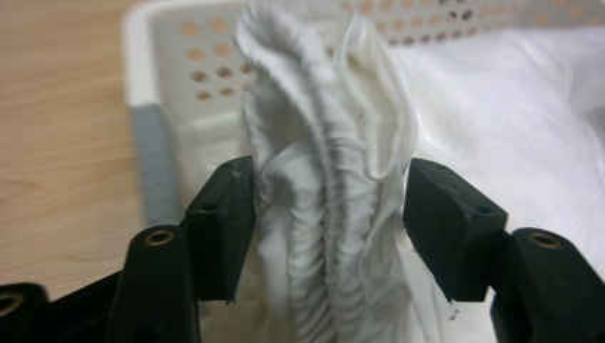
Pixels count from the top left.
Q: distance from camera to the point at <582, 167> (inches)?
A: about 8.2 in
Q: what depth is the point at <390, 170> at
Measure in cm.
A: about 10.2 cm
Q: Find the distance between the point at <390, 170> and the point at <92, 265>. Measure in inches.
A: about 6.3 in
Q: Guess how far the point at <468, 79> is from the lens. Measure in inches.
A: about 8.9 in
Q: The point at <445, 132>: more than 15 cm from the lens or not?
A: yes
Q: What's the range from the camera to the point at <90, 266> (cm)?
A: about 16.2 cm
